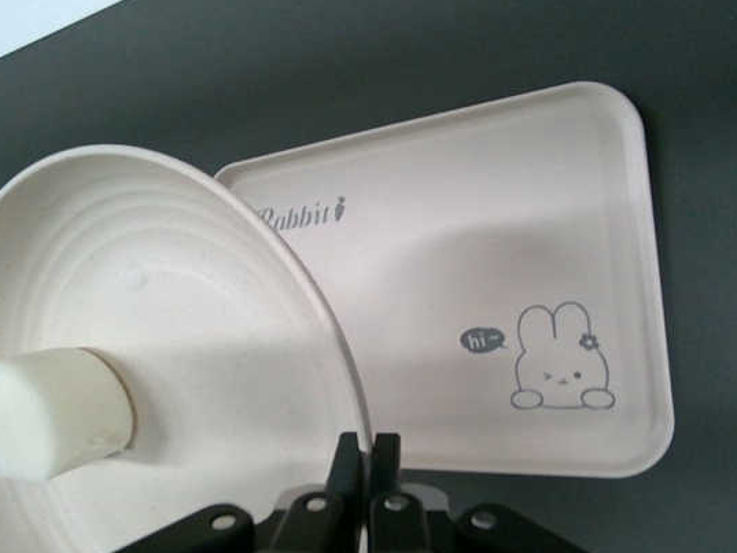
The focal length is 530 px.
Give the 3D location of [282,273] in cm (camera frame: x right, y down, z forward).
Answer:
(-2.8, -0.1, 17.8)

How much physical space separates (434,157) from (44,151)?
1.275ft

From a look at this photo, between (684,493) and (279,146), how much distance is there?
0.334m

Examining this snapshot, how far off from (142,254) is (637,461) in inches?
10.52

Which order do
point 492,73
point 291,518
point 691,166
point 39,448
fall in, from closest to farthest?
point 291,518 < point 39,448 < point 691,166 < point 492,73

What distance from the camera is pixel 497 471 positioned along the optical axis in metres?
0.319

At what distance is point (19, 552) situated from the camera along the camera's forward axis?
229 millimetres

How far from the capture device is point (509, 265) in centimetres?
31.2

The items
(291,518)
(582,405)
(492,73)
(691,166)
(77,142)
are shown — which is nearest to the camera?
(291,518)

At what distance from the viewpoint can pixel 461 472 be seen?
33.2cm

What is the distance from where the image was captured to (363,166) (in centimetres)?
35.2

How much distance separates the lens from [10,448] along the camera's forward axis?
0.190 meters

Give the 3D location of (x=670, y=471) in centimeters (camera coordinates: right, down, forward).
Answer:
(16.5, 10.7, 27.9)

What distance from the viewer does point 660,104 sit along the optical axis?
27.6 cm

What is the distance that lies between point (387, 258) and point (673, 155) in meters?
0.174

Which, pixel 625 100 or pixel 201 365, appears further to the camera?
pixel 625 100

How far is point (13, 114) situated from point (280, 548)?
0.575 m

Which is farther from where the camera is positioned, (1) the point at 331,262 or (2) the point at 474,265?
(1) the point at 331,262

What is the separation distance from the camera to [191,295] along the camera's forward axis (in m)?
0.194

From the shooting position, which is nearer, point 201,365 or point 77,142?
point 201,365

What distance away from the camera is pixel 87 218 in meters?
0.204

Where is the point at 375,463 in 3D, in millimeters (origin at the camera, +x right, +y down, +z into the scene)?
(2, 50, 141)

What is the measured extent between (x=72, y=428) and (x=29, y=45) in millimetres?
469
